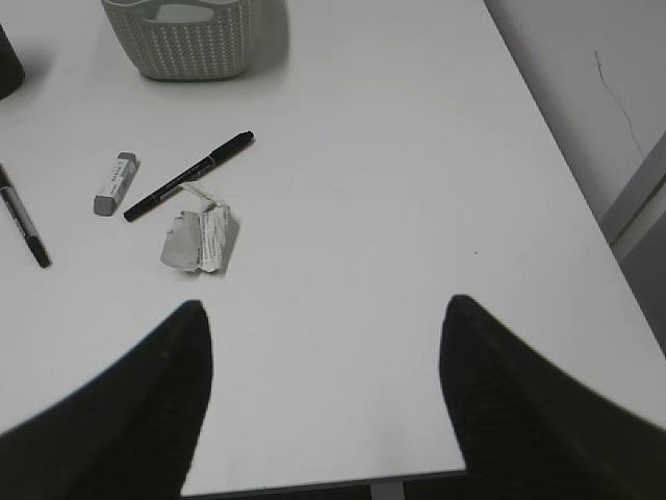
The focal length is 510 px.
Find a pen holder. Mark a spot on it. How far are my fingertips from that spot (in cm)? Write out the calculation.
Where the fingertips would meet: at (330, 338), depth ≈ 12.1 cm
Pen holder: at (185, 41), depth ≈ 48.2 cm
Ahead = object depth − fingertip depth = 48.2 − 12.1 = 36.1 cm
Right of the fingertips ≈ -13.9 cm
Down from the fingertips ≈ -20.3 cm
Total distance = √(ahead² + right² + down²) = √(36.1² + (-13.9)² + (-20.3)²) = 43.7 cm
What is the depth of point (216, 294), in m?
0.379
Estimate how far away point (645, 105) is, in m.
0.441
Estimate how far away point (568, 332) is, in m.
0.368
